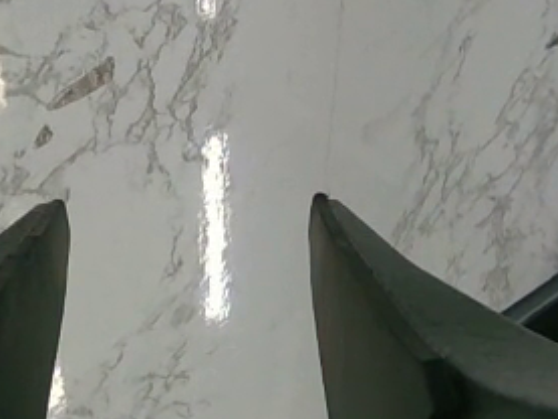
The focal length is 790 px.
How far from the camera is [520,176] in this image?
49.5 centimetres

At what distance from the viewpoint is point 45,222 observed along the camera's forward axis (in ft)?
0.411

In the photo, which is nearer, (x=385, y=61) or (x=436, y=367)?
(x=436, y=367)

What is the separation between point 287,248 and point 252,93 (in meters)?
0.096

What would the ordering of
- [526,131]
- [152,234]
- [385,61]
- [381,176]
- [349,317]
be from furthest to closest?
[526,131] → [381,176] → [385,61] → [152,234] → [349,317]

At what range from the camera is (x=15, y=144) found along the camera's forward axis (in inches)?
9.57

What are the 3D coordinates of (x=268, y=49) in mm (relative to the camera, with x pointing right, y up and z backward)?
(-4, 60, -294)

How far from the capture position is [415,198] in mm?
426

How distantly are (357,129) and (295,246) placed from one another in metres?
0.063

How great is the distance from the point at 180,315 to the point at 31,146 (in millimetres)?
126

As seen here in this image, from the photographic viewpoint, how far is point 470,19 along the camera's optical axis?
14.51 inches

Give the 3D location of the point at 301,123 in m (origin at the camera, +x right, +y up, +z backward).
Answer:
(0.009, 0.036, -0.330)

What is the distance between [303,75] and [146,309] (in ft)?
0.381

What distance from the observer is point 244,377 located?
414 millimetres

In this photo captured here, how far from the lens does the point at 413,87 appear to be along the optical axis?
1.211 ft

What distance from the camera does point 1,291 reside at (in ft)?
0.306

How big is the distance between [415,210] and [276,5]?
0.597 ft

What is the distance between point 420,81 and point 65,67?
18.6 centimetres

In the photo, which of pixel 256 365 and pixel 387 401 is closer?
pixel 387 401

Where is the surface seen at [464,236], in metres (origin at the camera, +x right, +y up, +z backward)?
(0.109, -0.015, -0.489)

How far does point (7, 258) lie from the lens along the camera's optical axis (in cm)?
10.5

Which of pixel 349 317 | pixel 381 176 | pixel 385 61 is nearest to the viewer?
pixel 349 317

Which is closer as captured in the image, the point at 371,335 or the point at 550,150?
the point at 371,335
